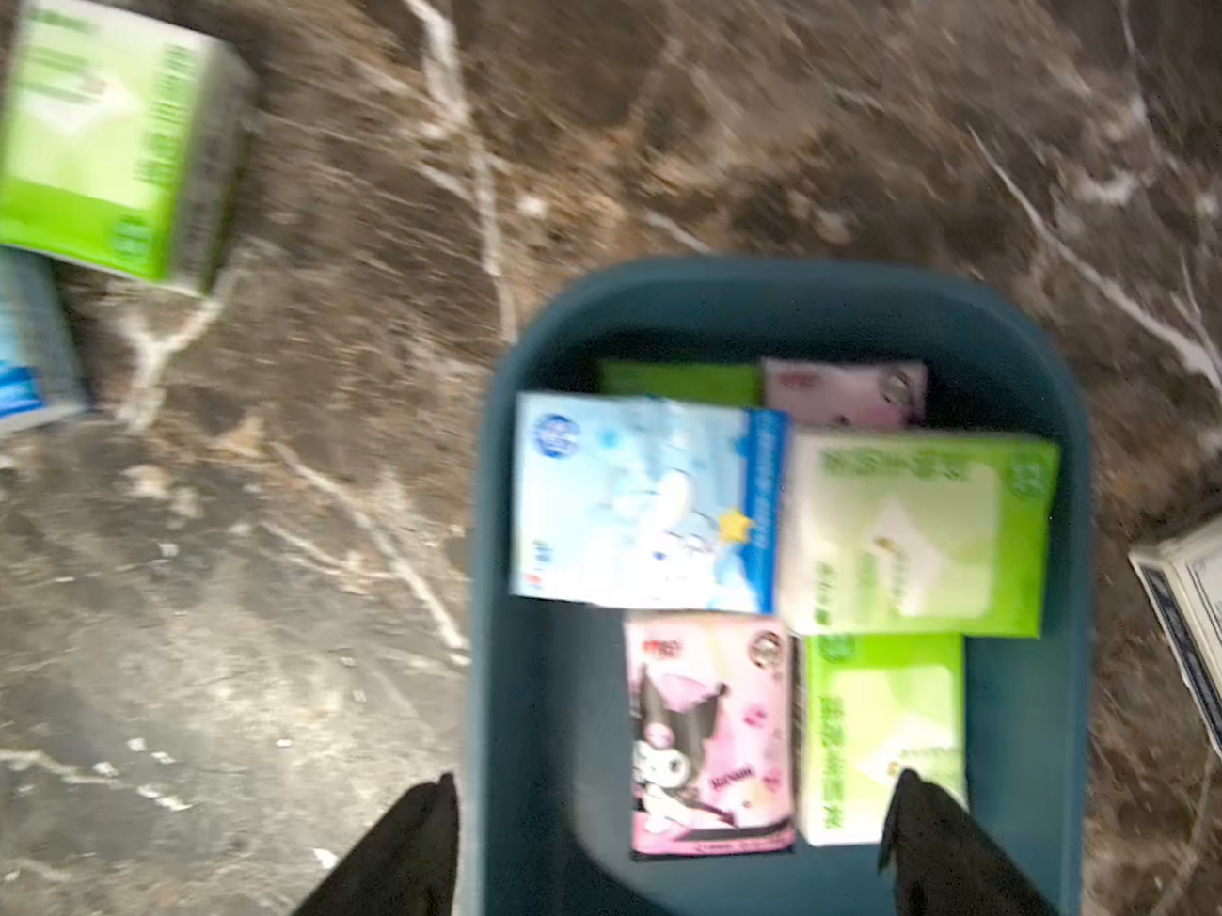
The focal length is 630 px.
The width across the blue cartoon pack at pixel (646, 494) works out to 71 mm.
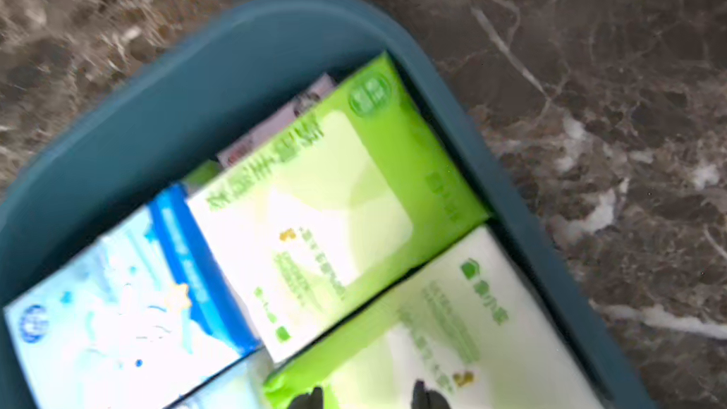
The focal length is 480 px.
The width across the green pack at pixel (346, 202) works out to 49 mm.
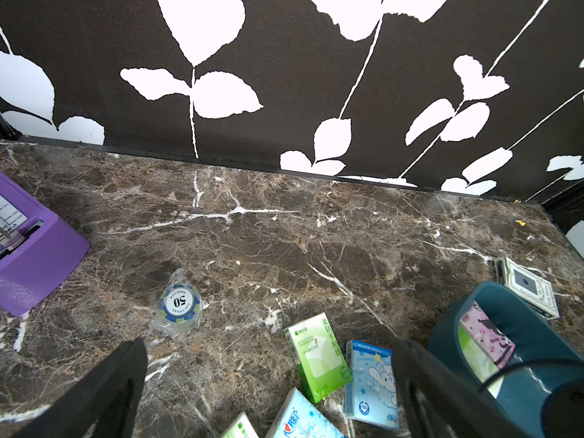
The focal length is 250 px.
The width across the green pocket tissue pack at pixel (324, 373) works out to 54 mm.
